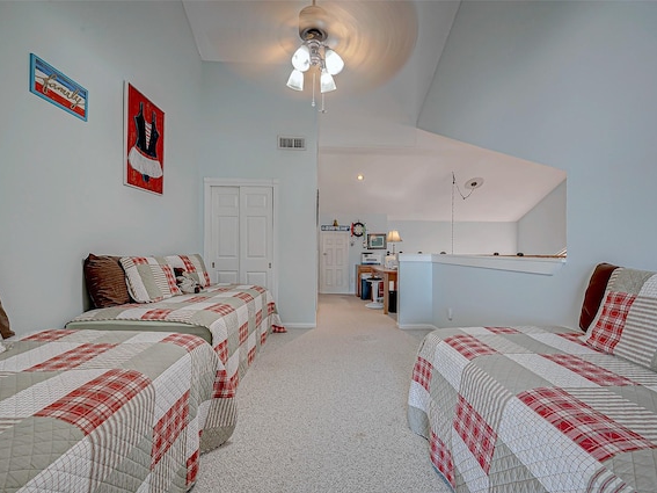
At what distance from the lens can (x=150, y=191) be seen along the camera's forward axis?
308cm

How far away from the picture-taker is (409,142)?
479 cm

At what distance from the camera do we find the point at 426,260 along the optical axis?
4.24 metres

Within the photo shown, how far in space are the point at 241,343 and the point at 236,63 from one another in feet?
11.5

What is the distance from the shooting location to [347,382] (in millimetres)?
2550

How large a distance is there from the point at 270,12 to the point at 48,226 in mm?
2948

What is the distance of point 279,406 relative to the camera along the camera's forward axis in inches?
84.7

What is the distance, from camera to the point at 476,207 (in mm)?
7128

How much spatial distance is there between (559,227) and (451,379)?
21.1 feet

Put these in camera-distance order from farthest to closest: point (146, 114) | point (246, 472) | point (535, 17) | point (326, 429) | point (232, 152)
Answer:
point (232, 152) > point (146, 114) > point (535, 17) > point (326, 429) > point (246, 472)

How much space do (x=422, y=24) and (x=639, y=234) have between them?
3.14 meters

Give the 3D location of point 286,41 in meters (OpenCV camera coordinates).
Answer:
(-0.46, -2.27, 3.67)

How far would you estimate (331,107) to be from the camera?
4582mm

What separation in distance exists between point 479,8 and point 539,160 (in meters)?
1.80

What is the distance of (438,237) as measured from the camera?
7959 mm

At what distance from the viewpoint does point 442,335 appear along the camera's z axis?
171cm

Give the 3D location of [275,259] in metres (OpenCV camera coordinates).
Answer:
(-0.68, 0.16, 4.25)

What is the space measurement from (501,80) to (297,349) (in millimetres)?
3083

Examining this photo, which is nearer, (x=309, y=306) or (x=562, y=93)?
(x=562, y=93)

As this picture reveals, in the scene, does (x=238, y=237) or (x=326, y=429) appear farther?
(x=238, y=237)

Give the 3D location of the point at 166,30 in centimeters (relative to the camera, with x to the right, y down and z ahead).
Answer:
(-162, -215, 332)

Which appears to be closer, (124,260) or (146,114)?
(124,260)

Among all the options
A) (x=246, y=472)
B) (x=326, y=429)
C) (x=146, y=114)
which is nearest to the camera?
(x=246, y=472)
